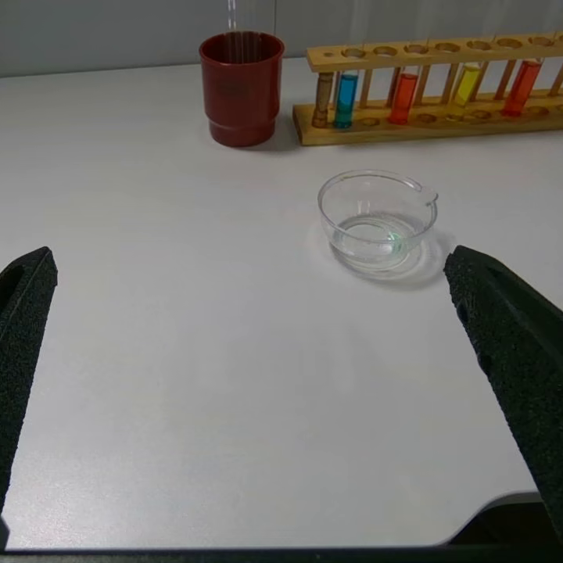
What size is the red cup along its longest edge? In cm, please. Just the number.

11.4

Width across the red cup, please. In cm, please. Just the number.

7.2

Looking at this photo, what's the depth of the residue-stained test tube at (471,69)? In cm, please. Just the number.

47.8

